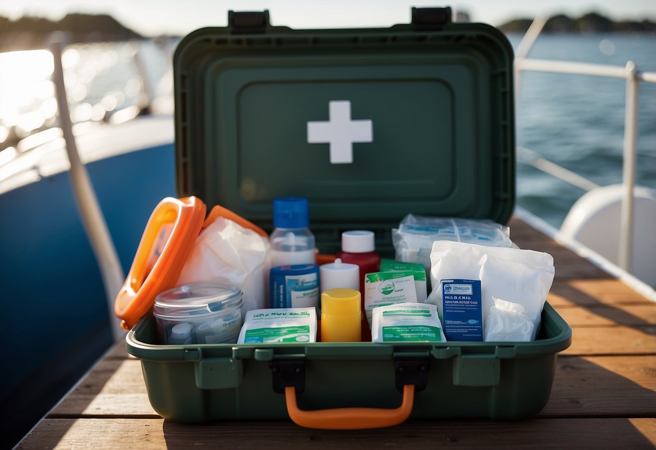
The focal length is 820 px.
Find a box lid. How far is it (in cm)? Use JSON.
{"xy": [347, 120], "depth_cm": 87.1}
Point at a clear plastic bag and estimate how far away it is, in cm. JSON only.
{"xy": [444, 230], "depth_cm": 80.1}
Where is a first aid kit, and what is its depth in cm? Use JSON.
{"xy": [349, 178], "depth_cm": 89.2}
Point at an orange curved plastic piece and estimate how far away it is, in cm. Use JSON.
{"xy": [156, 262], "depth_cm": 70.6}
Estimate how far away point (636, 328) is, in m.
0.843
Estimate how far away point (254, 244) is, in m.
0.757
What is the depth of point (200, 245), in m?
0.737
